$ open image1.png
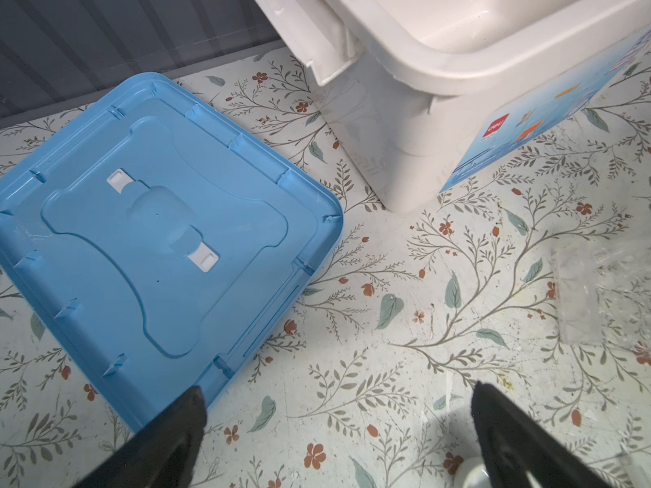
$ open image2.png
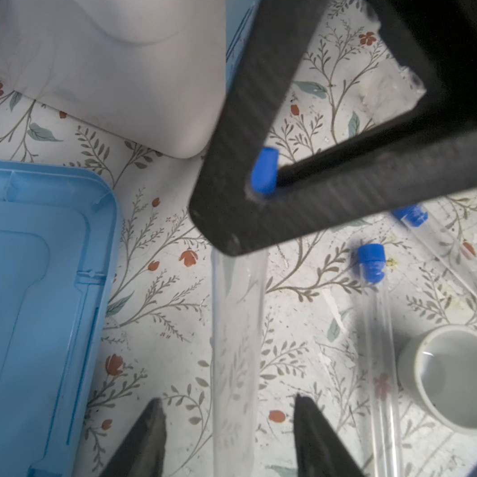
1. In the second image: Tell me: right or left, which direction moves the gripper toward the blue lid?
Right.
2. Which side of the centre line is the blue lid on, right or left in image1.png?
Left.
